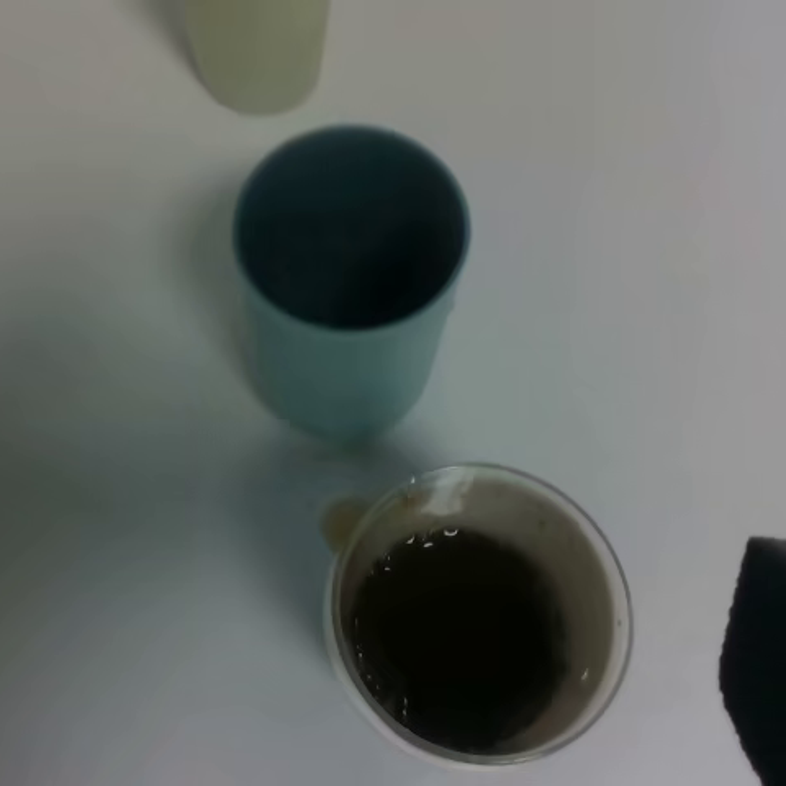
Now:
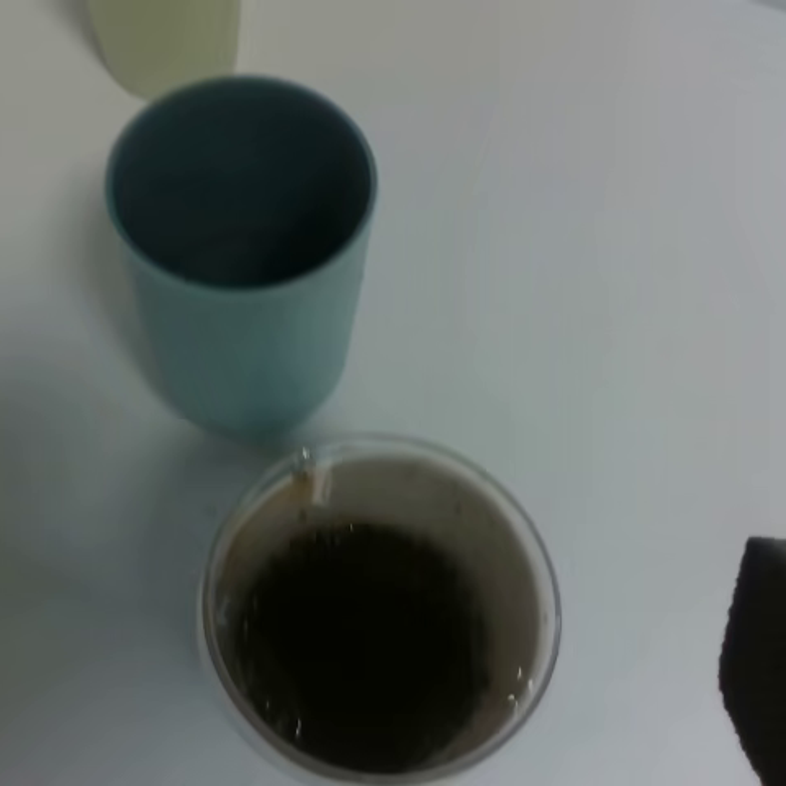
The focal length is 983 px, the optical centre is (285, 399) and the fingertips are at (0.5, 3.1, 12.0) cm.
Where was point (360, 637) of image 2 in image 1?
[452, 628]
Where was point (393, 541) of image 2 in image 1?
[481, 544]
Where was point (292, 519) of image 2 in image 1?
[394, 528]
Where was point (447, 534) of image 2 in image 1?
[530, 541]
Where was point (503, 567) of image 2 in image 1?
[581, 575]
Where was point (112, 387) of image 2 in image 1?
[216, 390]
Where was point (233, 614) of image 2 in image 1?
[347, 612]
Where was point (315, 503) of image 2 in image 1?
[415, 515]
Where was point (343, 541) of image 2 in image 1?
[436, 543]
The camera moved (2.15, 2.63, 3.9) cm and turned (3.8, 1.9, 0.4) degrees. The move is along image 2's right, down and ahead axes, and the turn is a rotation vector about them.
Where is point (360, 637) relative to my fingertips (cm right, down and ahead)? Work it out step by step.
Same point in image 1: (452, 628)
Lens distortion: small
Corrected for the turn = (452, 628) rotated by (-3.8, -1.9, -0.4) degrees = (423, 695)
Shift in x = 423 − 360 = 63 px
Pixels from centre = 423 − 285 = 138 px
Depth = (focal length × move right − pixels from centre × move ahead) ÷ shift = (983 × 2.15 − 138 × 3.9) ÷ 63 = (2113.45 − 538.2) ÷ 63 = 1575.25 ÷ 63 = 25.0 cm
Right of the camera = (x − centre x) × depth ÷ focal length = (360 − 285) × 25.0 ÷ 983 = 1.9 cm
Down from the camera = (y − centre y) × depth ÷ focal length = (637 − 399) × 25.0 ÷ 983 = 6.1 cm
Offset = (right, down, depth) − fingertips = (1.9, 6.1, 25.0) − (0.5, 3.1, 12.0) = (1.4, 3.0, 13.0) cm
If I closed now, would that point be between the fingertips? no
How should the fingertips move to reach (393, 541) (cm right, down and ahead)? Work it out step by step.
Same point in image 1: (481, 544)
Lens distortion: small
Corrected for the turn = (481, 544) rotated by (-3.8, -1.9, -0.4) degrees = (451, 609)
Shift in y = 609 − 541 = 68 px
Pixels from centre = 609 − 399 = 210 px
Depth = (focal length × move down − pixels from centre × move ahead) ÷ shift = (983 × 2.63 − 210 × 3.9) ÷ 68 = (2585.29 − 819) ÷ 68 = 1766.29 ÷ 68 = 26.0 cm
Right of the camera = (x − centre x) × depth ÷ focal length = (393 − 285) × 26.0 ÷ 983 = 2.9 cm
Down from the camera = (y − centre y) × depth ÷ focal length = (541 − 399) × 26.0 ÷ 983 = 3.8 cm
Offset = (right, down, depth) − fingertips = (2.9, 3.8, 26.0) − (0.5, 3.1, 12.0) = (2.4, 0.7, 14.0) cm
If I closed now, would that point be between the fingertips? no
